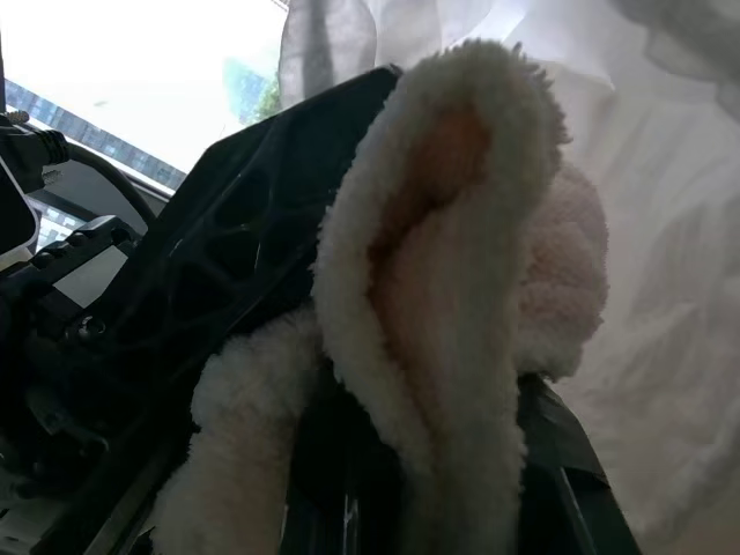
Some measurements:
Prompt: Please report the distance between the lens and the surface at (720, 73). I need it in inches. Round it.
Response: I'd estimate 8in.

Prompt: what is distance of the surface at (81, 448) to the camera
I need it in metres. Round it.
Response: Approximately 0.09m.

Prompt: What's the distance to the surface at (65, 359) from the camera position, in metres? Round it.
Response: Close to 0.09m.

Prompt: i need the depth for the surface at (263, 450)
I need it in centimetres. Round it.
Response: 6cm from the camera.

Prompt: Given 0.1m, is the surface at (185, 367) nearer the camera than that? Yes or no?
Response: yes

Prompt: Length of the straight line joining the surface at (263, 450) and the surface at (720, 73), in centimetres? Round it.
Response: roughly 24cm

